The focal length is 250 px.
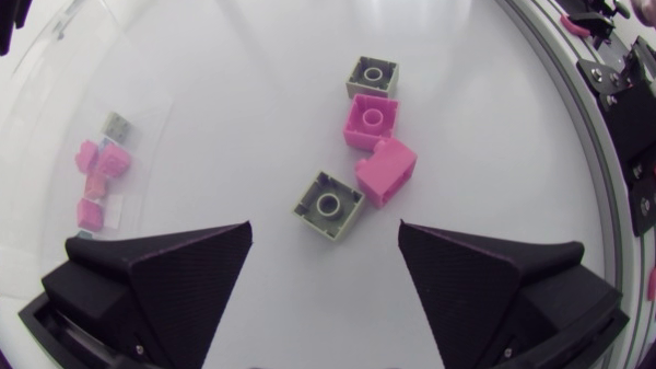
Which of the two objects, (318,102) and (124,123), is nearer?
(318,102)

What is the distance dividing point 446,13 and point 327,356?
33.2 cm

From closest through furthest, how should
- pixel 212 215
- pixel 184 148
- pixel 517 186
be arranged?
pixel 517 186 → pixel 212 215 → pixel 184 148

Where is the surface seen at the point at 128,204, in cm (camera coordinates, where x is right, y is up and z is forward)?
(-21.2, -2.6, 20.1)

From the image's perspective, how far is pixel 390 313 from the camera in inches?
5.23

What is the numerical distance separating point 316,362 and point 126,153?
0.29 meters

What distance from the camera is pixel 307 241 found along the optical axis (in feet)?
0.52

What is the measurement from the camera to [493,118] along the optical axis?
6.20 inches

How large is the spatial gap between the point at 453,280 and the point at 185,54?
1.238 feet

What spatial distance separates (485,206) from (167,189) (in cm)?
25.8

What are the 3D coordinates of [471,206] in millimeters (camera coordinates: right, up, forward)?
(94, -16, 143)

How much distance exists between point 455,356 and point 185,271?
8.5 cm

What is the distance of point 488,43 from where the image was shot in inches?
7.13

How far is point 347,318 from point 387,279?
0.113 ft

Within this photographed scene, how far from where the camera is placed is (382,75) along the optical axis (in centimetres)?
16.3

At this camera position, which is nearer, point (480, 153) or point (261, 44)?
point (480, 153)

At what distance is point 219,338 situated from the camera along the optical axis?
144 millimetres

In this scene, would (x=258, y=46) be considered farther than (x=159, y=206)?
Yes

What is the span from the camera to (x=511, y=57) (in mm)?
171

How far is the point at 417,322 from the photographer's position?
127 millimetres

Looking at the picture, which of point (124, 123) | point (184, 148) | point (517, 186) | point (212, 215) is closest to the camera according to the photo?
point (517, 186)

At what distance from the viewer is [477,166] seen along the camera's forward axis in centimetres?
15.0

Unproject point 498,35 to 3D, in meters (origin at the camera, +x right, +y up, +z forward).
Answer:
(0.184, 0.153, 0.182)
